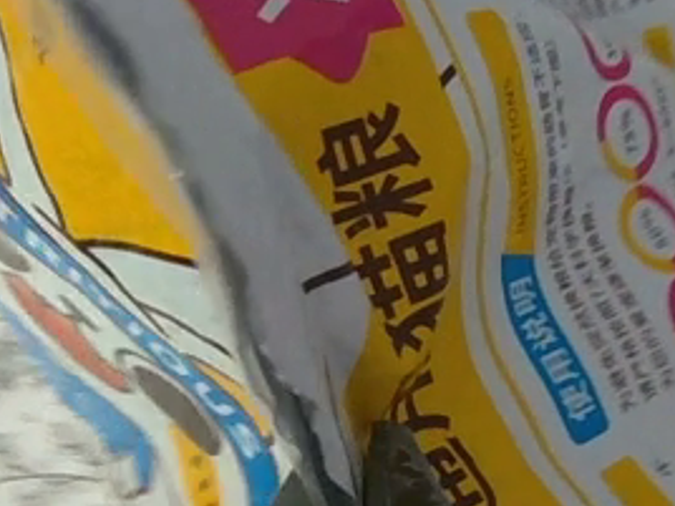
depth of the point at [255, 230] ~12.4 centimetres
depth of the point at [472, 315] ~16.1 centimetres
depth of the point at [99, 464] ~41.0 centimetres
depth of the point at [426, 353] ~15.0 centimetres
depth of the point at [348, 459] ~12.2 centimetres
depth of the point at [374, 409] ~13.7 centimetres
